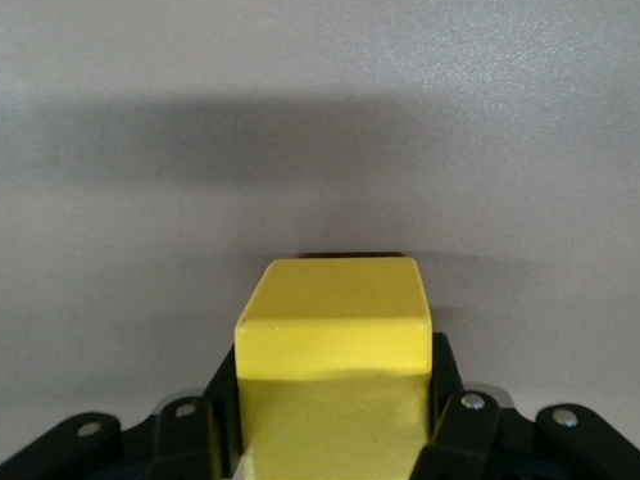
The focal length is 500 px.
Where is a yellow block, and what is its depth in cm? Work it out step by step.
Pixel: (332, 335)
Edge pixels: (237, 370), (430, 370)
Size in pixels = 430 - 237 = 193 px
True size: about 4.7 cm
Distance from the camera = focal length * true size / size in pixels = 500 * 4.7 / 193 = 12.2 cm
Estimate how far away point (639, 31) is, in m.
0.156
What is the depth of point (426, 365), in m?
0.123
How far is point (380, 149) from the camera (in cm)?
16.2
